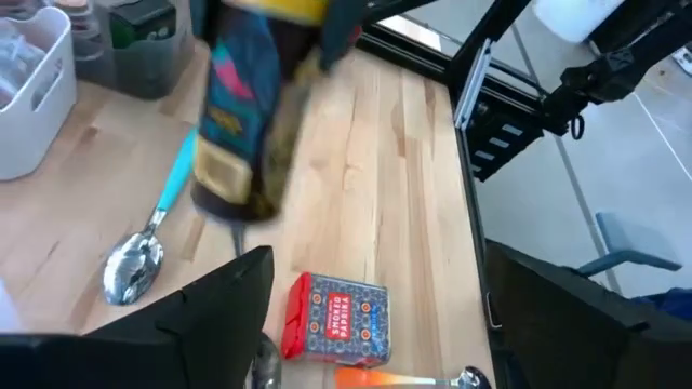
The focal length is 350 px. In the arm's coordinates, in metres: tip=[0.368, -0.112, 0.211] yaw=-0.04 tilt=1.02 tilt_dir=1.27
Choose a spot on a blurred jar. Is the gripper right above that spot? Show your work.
Blurred jar: at (249, 119)
Spot straight below the gripper: (251, 371)
Gap right in the picture ≈ -0.048 m
Gap up in the picture ≈ 0.062 m
Picture right, in the arm's axes = (cos(yaw), sin(yaw)) = (cos(-0.04), sin(-0.04)) = (0.999, -0.040)
Picture up, in the arm's axes = (-sin(yaw), cos(yaw)) = (0.040, 0.999)
Move = gap right × picture right + gap up × picture up = -0.048 × (0.999, -0.040) + 0.062 × (0.040, 0.999) = (-0.045, 0.064) m
Goal = tip + move = (0.368, -0.112) + (-0.045, 0.064) = (0.323, -0.048) m
Distance to move = √((-0.045)² + 0.064²) = 0.078 m
Lined up (within 0.02 m)? 0.078 ≥ 0.02, so no
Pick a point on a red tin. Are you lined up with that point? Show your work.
Red tin: at (337, 318)
Spot straight below the gripper: (251, 371)
Gap right in the picture ≈ 0.056 m
Gap up in the picture ≈ 0.037 m
Picture right, in the arm's axes = (cos(yaw), sin(yaw)) = (cos(-0.04), sin(-0.04)) = (0.999, -0.040)
Picture up, in the arm's axes = (-sin(yaw), cos(yaw)) = (0.040, 0.999)
Move = gap right × picture right + gap up × picture up = 0.056 × (0.999, -0.040) + 0.037 × (0.040, 0.999) = (0.057, 0.035) m
Goal = tip + move = (0.368, -0.112) + (0.057, 0.035) = (0.425, -0.077) m
Distance to move = √(0.057² + 0.035²) = 0.067 m
Lined up (within 0.02 m)? 0.067 ≥ 0.02, so no
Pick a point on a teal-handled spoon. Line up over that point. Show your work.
Teal-handled spoon: at (151, 233)
Spot straight below the gripper: (251, 371)
Gap right in the picture ≈ -0.103 m
Gap up in the picture ≈ 0.101 m
Picture right, in the arm's axes = (cos(yaw), sin(yaw)) = (cos(-0.04), sin(-0.04)) = (0.999, -0.040)
Picture up, in the arm's axes = (-sin(yaw), cos(yaw)) = (0.040, 0.999)
Move = gap right × picture right + gap up × picture up = -0.103 × (0.999, -0.040) + 0.101 × (0.040, 0.999) = (-0.099, 0.105) m
Goal = tip + move = (0.368, -0.112) + (-0.099, 0.105) = (0.269, -0.007) m
Distance to move = √((-0.099)² + 0.105²) = 0.144 m
Lined up to begin with (within 0.02 m)? 0.144 ≥ 0.02, so no
